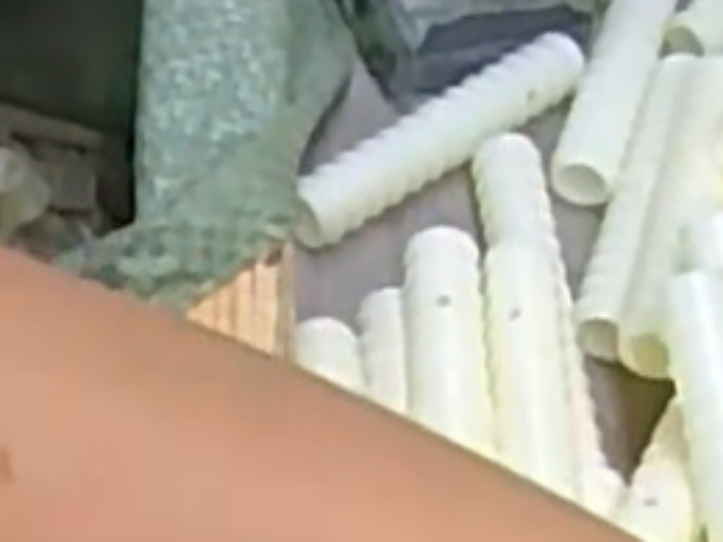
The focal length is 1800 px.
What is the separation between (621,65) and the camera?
0.398 metres

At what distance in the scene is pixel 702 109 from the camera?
0.374m

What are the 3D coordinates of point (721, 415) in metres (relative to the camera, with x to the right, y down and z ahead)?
(0.063, 0.025, 0.316)

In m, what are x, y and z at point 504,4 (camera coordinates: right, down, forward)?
(0.031, -0.058, 0.391)

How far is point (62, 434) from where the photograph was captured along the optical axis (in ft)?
0.706

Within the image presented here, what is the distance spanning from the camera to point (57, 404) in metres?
0.217

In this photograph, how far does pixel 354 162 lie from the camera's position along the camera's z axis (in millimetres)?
367

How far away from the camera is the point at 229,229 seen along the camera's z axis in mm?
330

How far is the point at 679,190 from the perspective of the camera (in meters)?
0.360

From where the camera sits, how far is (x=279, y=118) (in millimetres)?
348

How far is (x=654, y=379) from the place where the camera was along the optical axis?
34.4 centimetres

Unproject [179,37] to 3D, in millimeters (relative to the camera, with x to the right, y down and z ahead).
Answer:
(-37, -47, 363)
